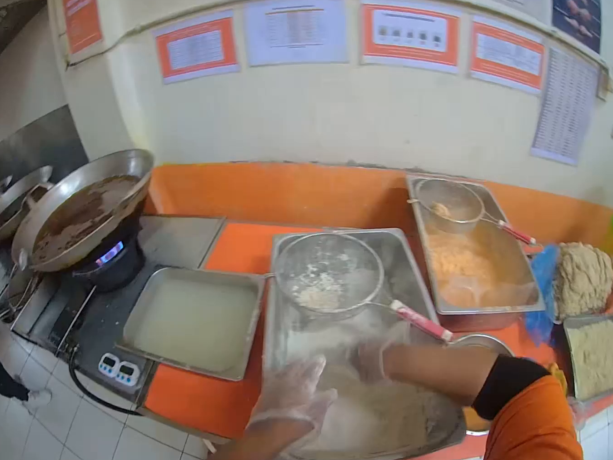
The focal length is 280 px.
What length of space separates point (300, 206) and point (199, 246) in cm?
42.9

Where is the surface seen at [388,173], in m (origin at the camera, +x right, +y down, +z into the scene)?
(0.286, -0.196, 0.929)

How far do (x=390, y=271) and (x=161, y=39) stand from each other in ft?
3.430

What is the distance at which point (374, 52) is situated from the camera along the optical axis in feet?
2.179

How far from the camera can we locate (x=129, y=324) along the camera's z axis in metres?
0.533

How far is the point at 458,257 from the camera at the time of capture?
788 millimetres

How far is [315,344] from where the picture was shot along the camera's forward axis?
59.8 centimetres

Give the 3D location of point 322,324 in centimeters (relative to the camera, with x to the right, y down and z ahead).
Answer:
(4.1, 23.1, 65.2)

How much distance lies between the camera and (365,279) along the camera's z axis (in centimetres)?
74.0

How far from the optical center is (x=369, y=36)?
0.636 meters

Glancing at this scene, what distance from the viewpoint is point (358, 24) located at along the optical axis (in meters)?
0.617

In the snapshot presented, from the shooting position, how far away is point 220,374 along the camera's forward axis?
454 millimetres

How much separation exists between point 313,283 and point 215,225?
18.70 inches

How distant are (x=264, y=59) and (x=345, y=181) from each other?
51.1 centimetres

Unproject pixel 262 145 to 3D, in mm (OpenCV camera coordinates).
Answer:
(-157, -304, 968)

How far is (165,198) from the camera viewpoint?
3.693 ft

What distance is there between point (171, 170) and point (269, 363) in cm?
90.5

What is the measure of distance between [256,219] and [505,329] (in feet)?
3.479
